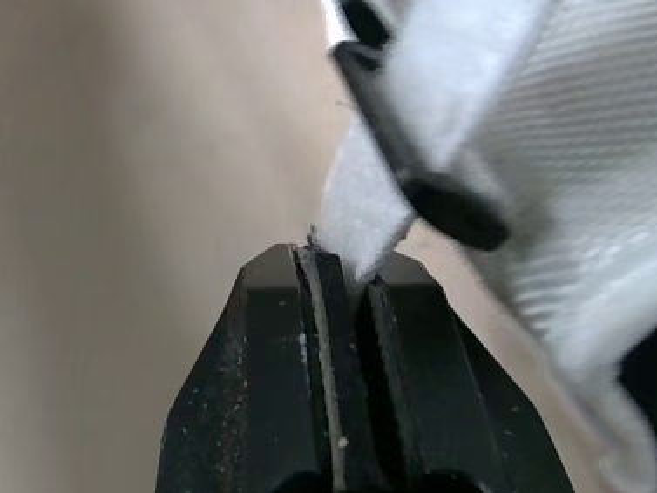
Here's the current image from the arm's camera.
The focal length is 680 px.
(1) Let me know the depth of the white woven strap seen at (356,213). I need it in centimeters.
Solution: about 7.8 centimeters
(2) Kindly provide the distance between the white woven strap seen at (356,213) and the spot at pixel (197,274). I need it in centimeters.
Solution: about 9.4 centimeters
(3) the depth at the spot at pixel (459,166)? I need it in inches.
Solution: about 2.7 inches
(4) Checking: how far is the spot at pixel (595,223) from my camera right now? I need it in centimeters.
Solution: about 7.4 centimeters
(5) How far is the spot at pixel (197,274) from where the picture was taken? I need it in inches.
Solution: about 6.5 inches
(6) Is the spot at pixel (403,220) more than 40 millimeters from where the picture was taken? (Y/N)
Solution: Y
